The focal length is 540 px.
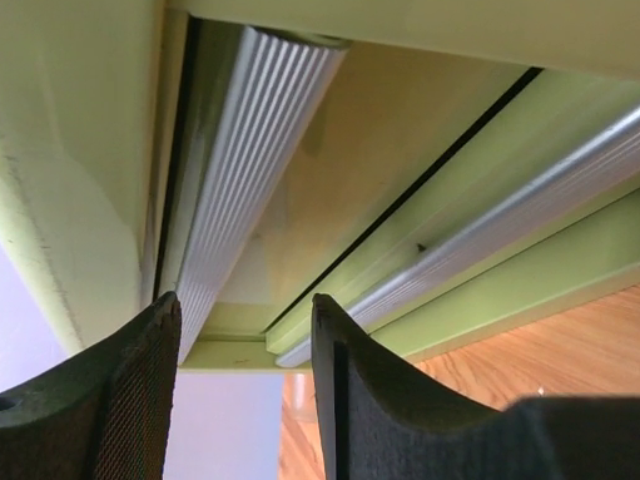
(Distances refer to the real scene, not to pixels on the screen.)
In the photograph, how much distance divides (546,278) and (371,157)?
0.304 ft

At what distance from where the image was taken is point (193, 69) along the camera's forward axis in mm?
73

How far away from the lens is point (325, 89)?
3.05 inches

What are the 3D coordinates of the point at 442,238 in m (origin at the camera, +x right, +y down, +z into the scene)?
(0.031, 0.000, 0.142)

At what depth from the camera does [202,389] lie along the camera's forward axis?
57.3 cm

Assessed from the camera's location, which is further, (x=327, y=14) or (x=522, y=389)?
(x=522, y=389)

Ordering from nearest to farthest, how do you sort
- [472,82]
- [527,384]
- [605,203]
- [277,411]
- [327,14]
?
[327,14] < [472,82] < [605,203] < [527,384] < [277,411]

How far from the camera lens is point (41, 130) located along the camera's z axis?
0.07 m

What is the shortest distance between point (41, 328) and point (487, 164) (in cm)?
52.3

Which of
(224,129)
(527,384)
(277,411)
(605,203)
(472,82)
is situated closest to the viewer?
(224,129)

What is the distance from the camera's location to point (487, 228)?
0.13 m

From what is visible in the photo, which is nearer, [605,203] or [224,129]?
[224,129]

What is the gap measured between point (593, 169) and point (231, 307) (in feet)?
0.55

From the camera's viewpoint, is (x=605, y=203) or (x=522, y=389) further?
(x=522, y=389)

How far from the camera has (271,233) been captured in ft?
0.53

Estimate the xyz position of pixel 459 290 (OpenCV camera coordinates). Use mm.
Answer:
(58, 21, 233)

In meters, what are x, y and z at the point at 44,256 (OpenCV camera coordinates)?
(-0.059, 0.004, 0.111)

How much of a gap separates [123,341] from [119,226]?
2.3cm

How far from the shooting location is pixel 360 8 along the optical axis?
0.200ft

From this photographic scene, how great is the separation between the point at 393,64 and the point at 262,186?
0.105 feet

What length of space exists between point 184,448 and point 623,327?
19.94 inches

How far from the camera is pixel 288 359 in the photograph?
0.28 metres

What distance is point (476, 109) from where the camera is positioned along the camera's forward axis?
11.1 cm
